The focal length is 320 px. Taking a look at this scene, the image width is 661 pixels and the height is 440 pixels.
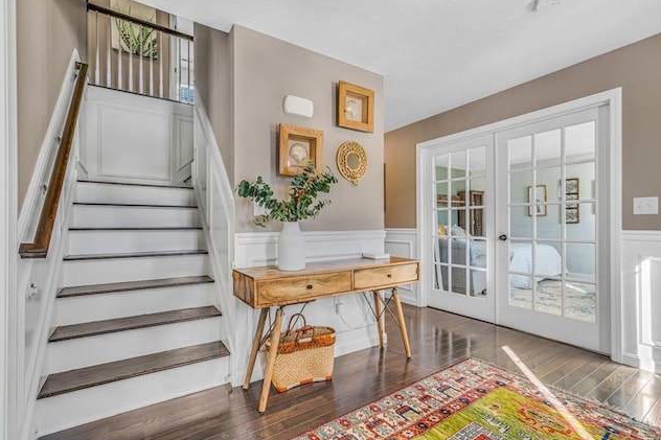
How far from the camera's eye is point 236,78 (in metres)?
2.16

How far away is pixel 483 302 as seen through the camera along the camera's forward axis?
3418 mm

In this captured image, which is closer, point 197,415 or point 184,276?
point 197,415

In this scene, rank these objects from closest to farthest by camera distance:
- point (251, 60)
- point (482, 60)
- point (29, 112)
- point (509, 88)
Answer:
point (29, 112) → point (251, 60) → point (482, 60) → point (509, 88)

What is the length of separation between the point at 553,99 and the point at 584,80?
0.24 meters

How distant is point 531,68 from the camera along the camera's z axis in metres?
2.77

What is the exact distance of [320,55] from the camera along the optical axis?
99.7 inches

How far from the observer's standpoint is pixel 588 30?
7.34 feet

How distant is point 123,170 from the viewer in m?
3.47

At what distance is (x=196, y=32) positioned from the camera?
9.39 feet

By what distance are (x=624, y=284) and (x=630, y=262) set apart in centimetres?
17

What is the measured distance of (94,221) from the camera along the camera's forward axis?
8.67ft

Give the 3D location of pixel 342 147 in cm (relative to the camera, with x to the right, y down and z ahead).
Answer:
(10, -58, 262)

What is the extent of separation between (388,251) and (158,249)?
2903 millimetres

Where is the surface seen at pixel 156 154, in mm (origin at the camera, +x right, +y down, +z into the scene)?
(-1949, -737, 3617)

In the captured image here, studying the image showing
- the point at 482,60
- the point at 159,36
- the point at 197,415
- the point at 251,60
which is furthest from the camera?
the point at 159,36

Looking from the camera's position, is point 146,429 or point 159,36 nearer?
point 146,429

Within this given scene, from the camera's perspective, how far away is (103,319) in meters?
2.04

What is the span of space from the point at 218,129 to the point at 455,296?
3.04m

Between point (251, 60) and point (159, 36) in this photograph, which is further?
point (159, 36)

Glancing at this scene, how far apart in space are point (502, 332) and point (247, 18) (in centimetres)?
336

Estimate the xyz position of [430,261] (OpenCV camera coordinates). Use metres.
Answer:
(1.23, 0.51, 3.97)

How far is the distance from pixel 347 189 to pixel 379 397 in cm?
151
